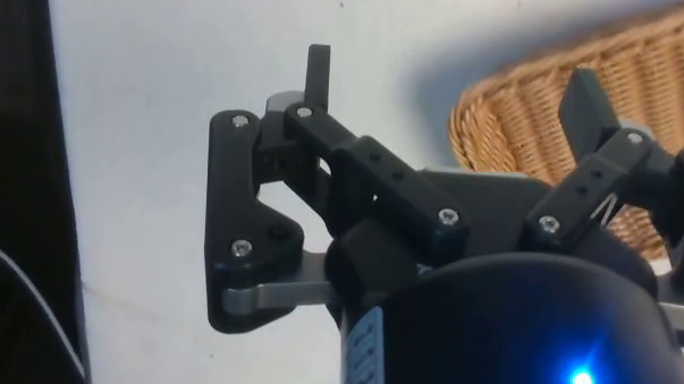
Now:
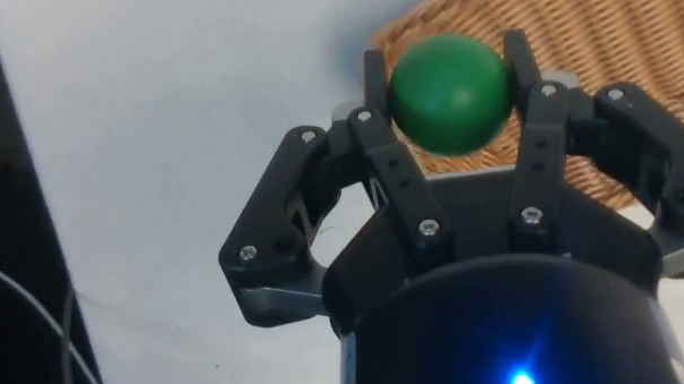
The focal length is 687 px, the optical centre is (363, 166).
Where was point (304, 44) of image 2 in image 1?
[375, 76]
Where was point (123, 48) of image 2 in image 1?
[191, 57]
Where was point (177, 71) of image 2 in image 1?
[241, 85]
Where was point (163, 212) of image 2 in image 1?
[192, 212]
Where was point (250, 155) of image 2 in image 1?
hidden
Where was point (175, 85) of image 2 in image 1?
[236, 98]
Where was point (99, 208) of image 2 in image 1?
[125, 203]
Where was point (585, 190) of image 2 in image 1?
[614, 237]
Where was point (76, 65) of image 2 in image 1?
[137, 67]
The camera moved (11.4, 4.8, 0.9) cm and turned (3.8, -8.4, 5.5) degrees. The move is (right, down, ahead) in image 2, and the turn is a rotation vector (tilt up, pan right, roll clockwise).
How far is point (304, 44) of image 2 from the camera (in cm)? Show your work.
In image 1: (375, 76)
Lens distortion: small
With the camera's turn undone = (375, 76) rotated by (-3.8, 8.4, -5.5) degrees = (470, 116)
Parallax in x = 470 - 304 = 166 px
Pixels from centre = 470 - 363 = 107 px
Depth = (focal length * move right - pixels from centre * move ahead) / parallax = (687 * 11.4 - 107 * 0.9) / 166 = (7831.8 - 96.3) / 166 = 7735.5 / 166 = 46.6 cm
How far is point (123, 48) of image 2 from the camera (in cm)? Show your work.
In image 1: (191, 57)
Lens distortion: small
With the camera's turn undone = (191, 57) rotated by (-3.8, 8.4, -5.5) degrees = (289, 117)
Parallax in x = 289 - 123 = 166 px
Pixels from centre = 289 - 363 = -74 px
Depth = (focal length * move right - pixels from centre * move ahead) / parallax = (687 * 11.4 - (-74) * 0.9) / 166 = (7831.8 - (-66.6)) / 166 = 7898.4 / 166 = 47.6 cm
